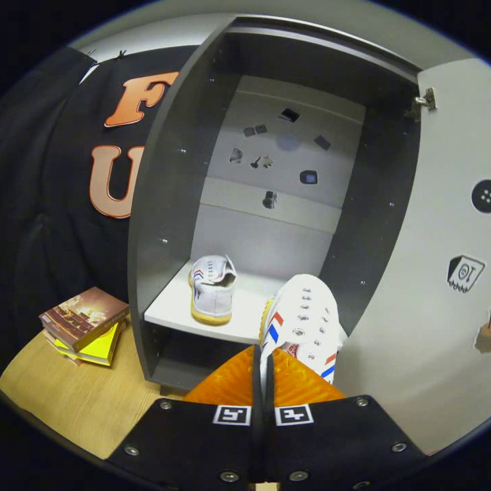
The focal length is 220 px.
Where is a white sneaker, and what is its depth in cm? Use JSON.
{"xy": [211, 275], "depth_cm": 40.3}
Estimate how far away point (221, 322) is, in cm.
31.7
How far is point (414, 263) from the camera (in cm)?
23.2
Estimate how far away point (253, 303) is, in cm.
41.2
